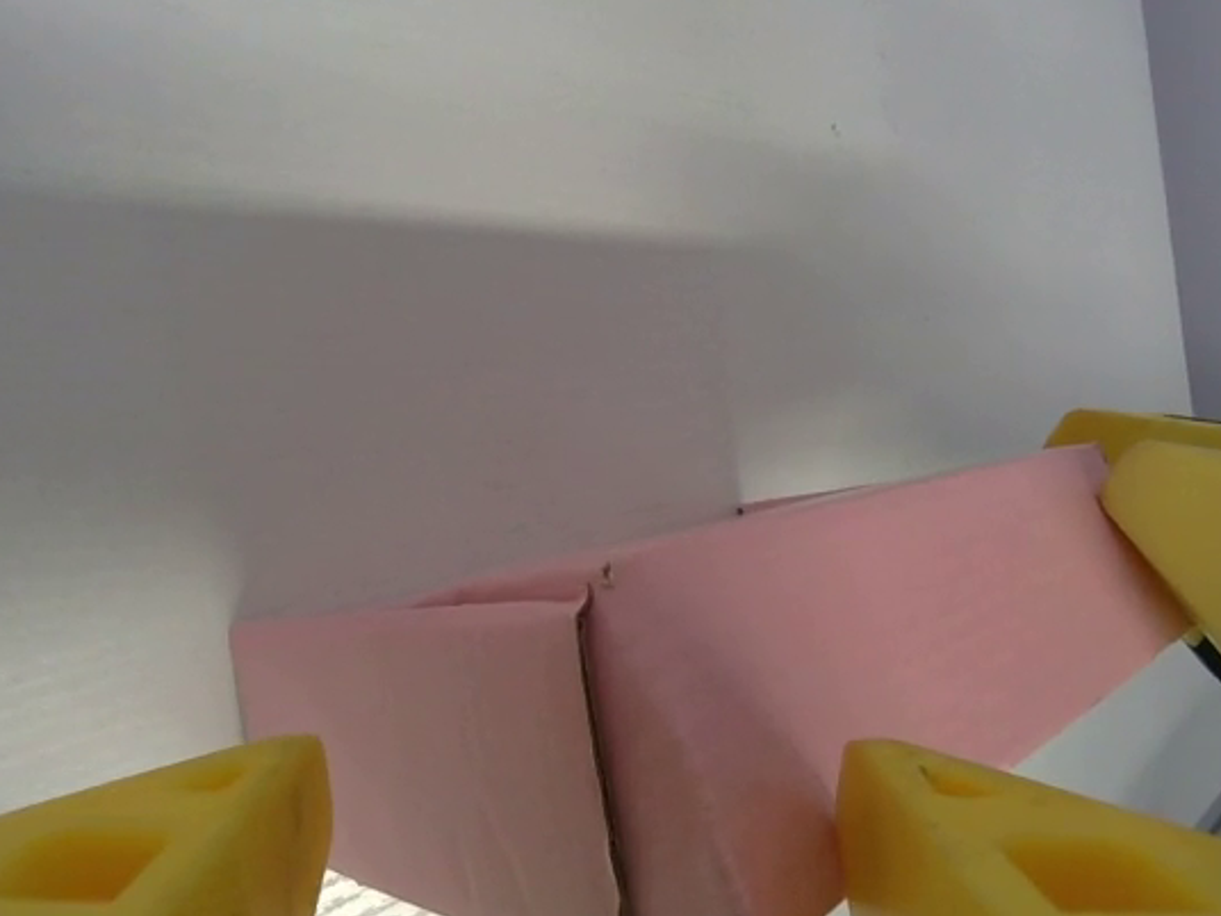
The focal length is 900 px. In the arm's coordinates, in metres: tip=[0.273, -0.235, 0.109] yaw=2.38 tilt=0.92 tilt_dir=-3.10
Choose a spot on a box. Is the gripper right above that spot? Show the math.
Box: at (755, 700)
Going straight down, the gripper lands at: (535, 769)
Offset right in the image: about 0.018 m
Offset up in the image: about 0.007 m
Image right, in the arm's axes = (cos(yaw), sin(yaw)) = (cos(2.38), sin(2.38)) = (-0.724, 0.690)
Image up, in the arm's axes = (-sin(yaw), cos(yaw)) = (-0.690, -0.724)
Move = offset right * image right + offset up * image up = 0.018 * (-0.724, 0.690) + 0.007 * (-0.690, -0.724) = (-0.018, 0.007) m
Target = tip + move = (0.273, -0.235) + (-0.018, 0.007) = (0.255, -0.228) m
Distance to move = sqrt((-0.018)^2 + 0.007^2) = 0.019 m
Lined up (within 0.02 m)? 0.019 < 0.02, so yes
